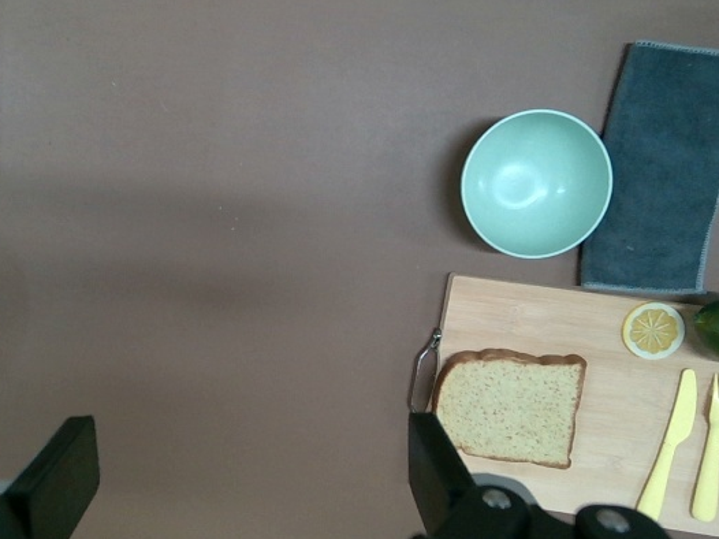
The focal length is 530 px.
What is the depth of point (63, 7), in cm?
52.0
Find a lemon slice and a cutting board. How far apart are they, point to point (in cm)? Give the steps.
Lemon slice: at (655, 330), depth ≈ 52.3 cm
Cutting board: at (628, 401), depth ≈ 53.8 cm
Gap in the image plane ≈ 7.8 cm
Depth gap = 53.8 - 52.3 = 1.5 cm
Total distance = √(gap in the image plane² + depth gap²) = √(7.8² + 1.5²) = 7.9 cm
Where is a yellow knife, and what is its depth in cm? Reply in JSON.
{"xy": [682, 419], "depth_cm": 53.5}
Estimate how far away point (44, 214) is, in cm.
54.9
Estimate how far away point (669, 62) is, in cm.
49.6
